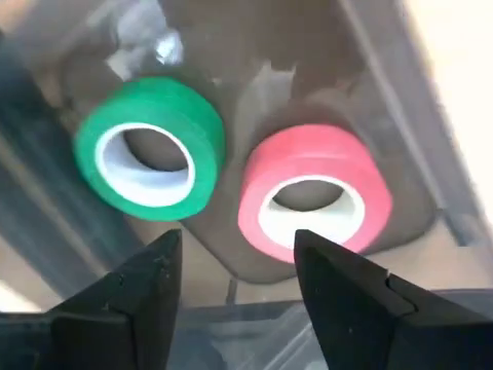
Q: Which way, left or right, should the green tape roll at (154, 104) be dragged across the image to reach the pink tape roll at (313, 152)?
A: right
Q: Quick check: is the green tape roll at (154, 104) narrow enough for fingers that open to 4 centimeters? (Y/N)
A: N.
